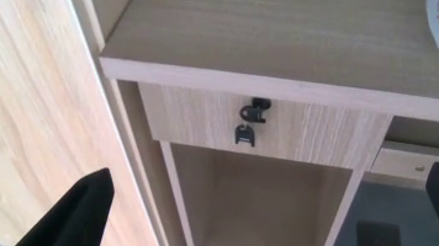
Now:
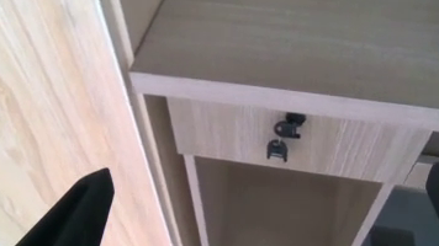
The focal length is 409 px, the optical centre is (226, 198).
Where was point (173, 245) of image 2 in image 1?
[156, 234]
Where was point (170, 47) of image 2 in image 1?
[140, 34]
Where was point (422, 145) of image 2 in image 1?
[384, 130]
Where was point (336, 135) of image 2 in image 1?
[301, 120]
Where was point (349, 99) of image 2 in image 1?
[309, 82]
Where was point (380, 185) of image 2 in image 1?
[350, 171]
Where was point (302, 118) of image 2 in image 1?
[268, 103]
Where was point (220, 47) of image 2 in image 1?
[188, 34]
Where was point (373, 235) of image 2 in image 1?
[358, 228]
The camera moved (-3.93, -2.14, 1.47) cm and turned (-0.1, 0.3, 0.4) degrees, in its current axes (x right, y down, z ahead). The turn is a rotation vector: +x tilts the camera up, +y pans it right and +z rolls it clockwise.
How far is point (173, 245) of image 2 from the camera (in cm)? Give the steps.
In image 1: (156, 234)
Lens distortion: small
With the camera's turn undone = (156, 234) rotated by (0.1, -0.3, -0.4) degrees = (154, 234)
Disparity in x = 154 - 173 = -19 px
Pixels from centre = 154 - 226 = -72 px
Depth = (focal length · move right - pixels from centre · move ahead) / disparity = (409 · (-3.93) - (-72) · 1.47) / (-19) = (-1607.37 - (-105.84)) / (-19) = -1501.53 / (-19) = 79.0 cm
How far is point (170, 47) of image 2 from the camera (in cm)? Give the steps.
In image 1: (140, 34)
Lens distortion: small
With the camera's turn undone = (140, 34) rotated by (0.1, -0.3, -0.4) degrees = (137, 34)
Disparity in x = 137 - 170 = -33 px
Pixels from centre = 137 - 226 = -89 px
Depth = (focal length · move right - pixels from centre · move ahead) / disparity = (409 · (-3.93) - (-89) · 1.47) / (-33) = (-1607.37 - (-130.83)) / (-33) = -1476.54 / (-33) = 44.7 cm
